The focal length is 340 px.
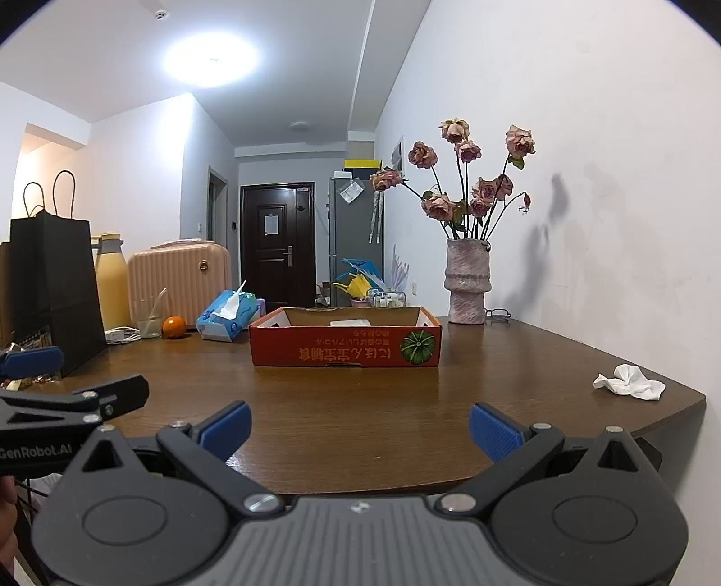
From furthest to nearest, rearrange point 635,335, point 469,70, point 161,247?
point 469,70 → point 161,247 → point 635,335

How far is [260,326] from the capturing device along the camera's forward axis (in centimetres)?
59.6

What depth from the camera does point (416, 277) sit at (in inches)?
90.80

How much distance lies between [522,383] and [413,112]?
2.26 m

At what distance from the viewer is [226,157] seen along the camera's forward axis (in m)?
4.04

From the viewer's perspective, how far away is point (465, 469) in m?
0.27

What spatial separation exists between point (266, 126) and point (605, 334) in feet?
14.65

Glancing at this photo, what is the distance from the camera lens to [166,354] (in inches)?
25.11

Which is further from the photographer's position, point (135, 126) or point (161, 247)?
point (135, 126)

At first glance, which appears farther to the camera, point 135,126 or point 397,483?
point 135,126

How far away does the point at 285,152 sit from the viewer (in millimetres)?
4549

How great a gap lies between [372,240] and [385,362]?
3.06 meters

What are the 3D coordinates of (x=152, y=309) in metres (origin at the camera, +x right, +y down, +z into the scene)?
(-0.569, -0.043, 0.782)

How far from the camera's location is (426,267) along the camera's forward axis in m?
2.06

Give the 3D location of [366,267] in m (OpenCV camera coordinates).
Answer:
(0.045, -0.540, 3.111)

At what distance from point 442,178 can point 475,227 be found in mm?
928

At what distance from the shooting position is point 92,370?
507 millimetres

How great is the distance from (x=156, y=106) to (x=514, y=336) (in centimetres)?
378.6

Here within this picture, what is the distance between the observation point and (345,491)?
25.0cm

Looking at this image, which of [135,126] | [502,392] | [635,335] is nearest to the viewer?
[502,392]

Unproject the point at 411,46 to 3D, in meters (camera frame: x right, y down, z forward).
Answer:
(0.370, -2.088, 1.834)

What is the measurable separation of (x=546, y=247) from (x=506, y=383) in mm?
554

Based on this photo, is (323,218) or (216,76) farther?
(323,218)
